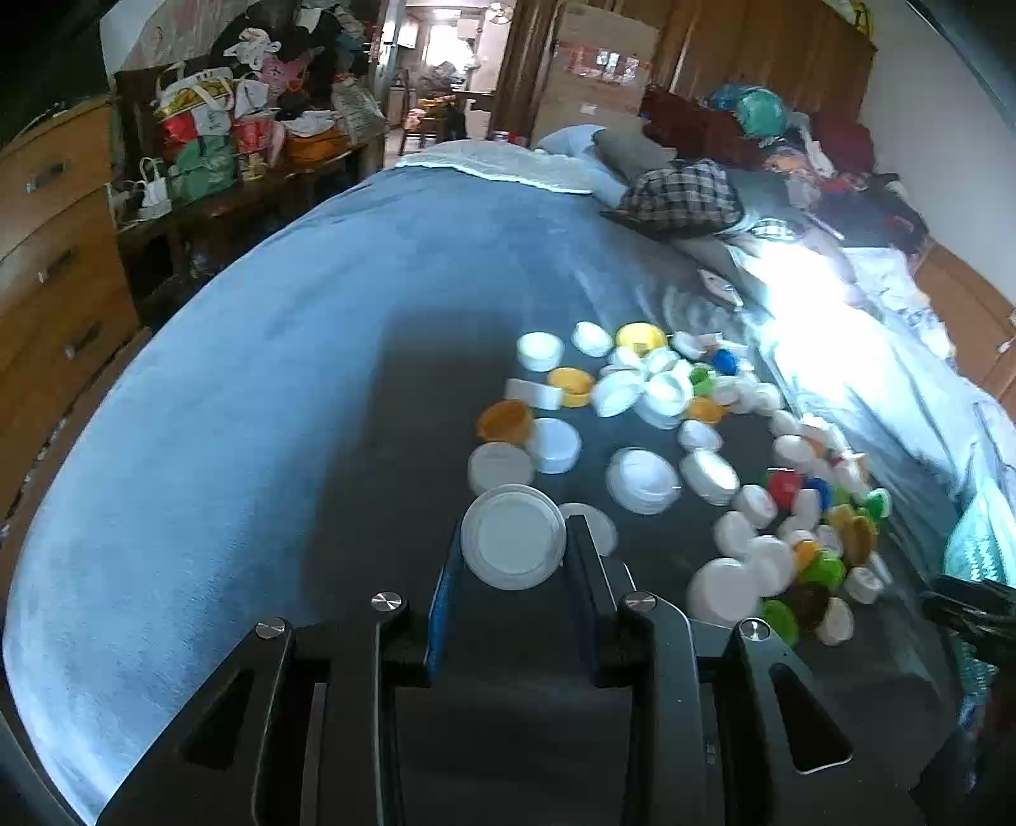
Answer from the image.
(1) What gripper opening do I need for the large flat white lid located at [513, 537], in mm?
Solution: 31 millimeters or so.
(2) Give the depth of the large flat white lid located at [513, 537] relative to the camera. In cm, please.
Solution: Close to 11.1 centimeters.
